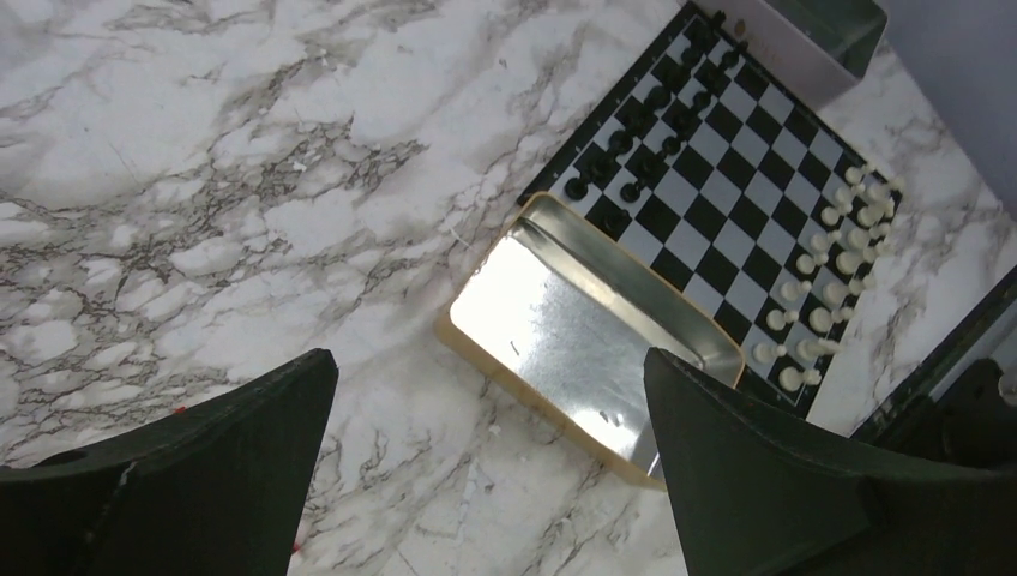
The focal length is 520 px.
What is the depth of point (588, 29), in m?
0.461
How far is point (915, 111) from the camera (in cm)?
57.2
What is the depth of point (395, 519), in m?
0.318
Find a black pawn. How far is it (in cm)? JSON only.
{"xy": [630, 191], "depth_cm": 40.4}
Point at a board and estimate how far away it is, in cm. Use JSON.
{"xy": [700, 167], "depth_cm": 43.7}
